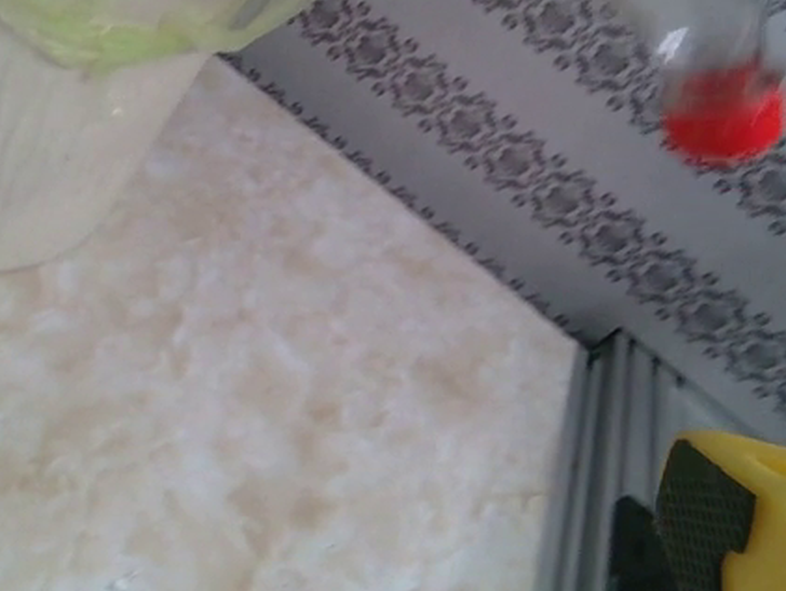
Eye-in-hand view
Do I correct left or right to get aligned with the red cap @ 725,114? right
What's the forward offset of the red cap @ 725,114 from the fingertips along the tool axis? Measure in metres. 0.120
